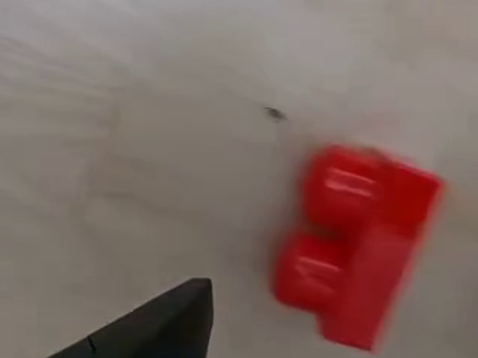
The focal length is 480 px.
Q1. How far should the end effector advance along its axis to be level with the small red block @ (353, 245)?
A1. 5.0 cm

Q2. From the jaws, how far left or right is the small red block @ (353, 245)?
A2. 0.5 cm to the right

